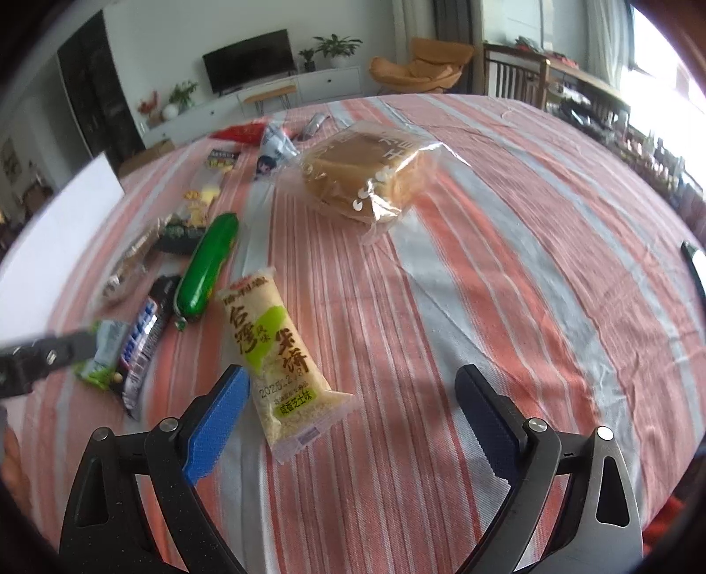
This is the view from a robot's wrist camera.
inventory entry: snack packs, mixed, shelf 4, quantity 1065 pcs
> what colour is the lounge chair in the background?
it's a tan-orange colour.
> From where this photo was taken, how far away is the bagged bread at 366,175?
145 mm
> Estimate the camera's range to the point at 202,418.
71 mm
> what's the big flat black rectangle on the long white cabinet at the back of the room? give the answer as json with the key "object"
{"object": "tv"}
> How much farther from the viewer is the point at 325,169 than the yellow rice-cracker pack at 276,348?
37 mm
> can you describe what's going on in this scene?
a gripper is reaching over a table covered with a striped cloth, where several packaged snacks are laid out. behind it is a living room with a tv, some potted plants and a lounge chair, and bright light comes in from the right.
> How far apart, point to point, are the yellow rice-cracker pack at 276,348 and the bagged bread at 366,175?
105 mm
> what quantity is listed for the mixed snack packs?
the listed quantity is 1065 pcs.
